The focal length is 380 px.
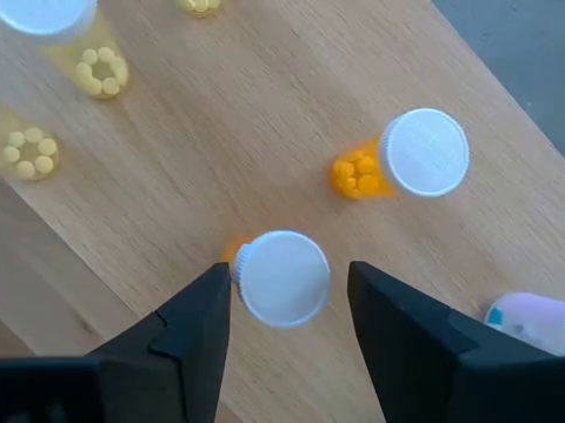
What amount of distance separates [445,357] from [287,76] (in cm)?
13.8

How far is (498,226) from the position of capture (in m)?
0.187

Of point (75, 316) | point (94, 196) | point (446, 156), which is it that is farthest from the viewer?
point (75, 316)

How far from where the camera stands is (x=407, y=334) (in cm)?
7.4

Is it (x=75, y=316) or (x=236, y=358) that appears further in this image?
(x=75, y=316)

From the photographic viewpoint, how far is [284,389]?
16.6 cm

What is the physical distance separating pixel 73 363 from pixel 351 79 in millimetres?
167

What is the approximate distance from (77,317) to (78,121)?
0.193m

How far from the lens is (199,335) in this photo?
2.66 inches

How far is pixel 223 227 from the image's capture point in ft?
0.539

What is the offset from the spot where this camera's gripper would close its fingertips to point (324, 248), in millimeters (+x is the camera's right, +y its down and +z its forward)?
(14, -2, 62)

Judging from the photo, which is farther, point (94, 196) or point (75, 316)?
point (75, 316)

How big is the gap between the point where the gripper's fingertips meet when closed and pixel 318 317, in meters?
0.068

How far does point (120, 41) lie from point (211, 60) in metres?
0.039

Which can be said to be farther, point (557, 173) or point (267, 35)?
point (557, 173)

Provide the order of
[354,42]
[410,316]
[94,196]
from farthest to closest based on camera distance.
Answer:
[354,42], [94,196], [410,316]

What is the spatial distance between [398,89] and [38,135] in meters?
0.157

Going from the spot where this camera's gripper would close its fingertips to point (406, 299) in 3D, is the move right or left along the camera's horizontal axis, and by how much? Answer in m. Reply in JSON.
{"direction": "right", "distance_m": 0.022}

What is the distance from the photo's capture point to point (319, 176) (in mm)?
173

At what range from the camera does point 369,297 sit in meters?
0.091

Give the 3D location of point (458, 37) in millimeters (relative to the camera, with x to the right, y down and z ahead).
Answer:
(83, -83, 185)

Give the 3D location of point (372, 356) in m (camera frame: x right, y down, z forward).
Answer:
(0.021, 0.034, 0.090)

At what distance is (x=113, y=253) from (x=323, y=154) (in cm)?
10.0

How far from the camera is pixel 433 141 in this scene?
11.4cm

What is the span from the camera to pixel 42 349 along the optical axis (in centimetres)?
27.9

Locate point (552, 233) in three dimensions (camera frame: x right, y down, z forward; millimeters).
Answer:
(131, 11, 192)

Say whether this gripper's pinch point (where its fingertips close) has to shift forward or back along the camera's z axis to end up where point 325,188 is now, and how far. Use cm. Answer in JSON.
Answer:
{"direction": "forward", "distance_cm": 6.3}
